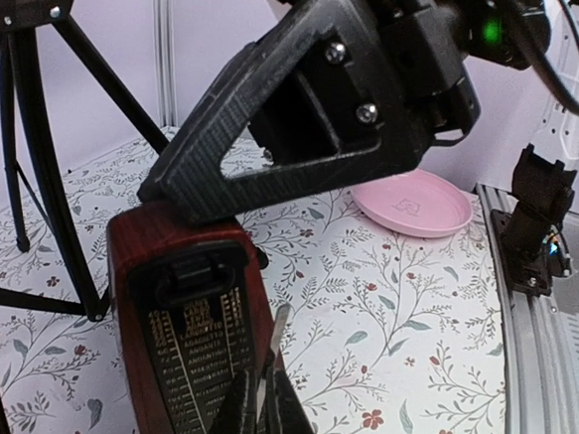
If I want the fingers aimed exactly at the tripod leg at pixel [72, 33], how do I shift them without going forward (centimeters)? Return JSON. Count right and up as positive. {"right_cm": -12, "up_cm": 12}
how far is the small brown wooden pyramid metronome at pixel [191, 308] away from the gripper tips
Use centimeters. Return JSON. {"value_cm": 3}
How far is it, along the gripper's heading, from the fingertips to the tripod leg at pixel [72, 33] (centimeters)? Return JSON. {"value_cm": 14}
